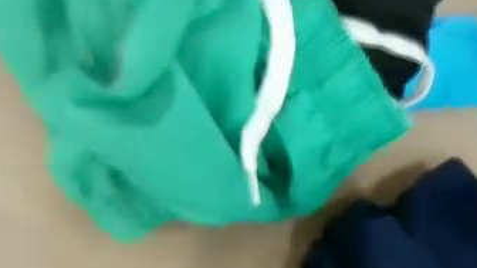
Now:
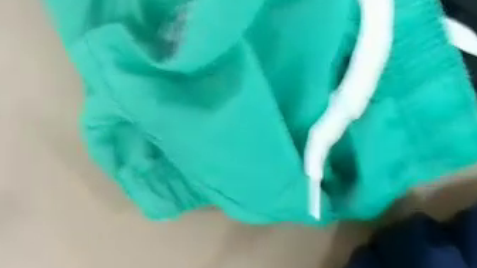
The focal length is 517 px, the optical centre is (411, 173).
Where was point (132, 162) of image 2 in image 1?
[99, 191]
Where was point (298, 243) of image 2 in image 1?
[261, 247]
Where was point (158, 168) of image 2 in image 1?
[124, 192]
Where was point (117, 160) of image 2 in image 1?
[85, 192]
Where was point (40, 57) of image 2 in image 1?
[9, 114]
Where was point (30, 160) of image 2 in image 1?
[12, 208]
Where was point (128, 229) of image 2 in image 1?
[107, 257]
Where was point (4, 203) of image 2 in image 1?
out of view
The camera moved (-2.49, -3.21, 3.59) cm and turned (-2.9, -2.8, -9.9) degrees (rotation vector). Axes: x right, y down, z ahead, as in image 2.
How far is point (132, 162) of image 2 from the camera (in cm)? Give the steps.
Match in image 1: (99, 191)
Lens distortion: too large to triangulate
Depth ≈ 27.9 cm
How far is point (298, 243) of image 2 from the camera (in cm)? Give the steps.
Match in image 1: (261, 247)
Lens distortion: too large to triangulate
Depth ≈ 37.1 cm
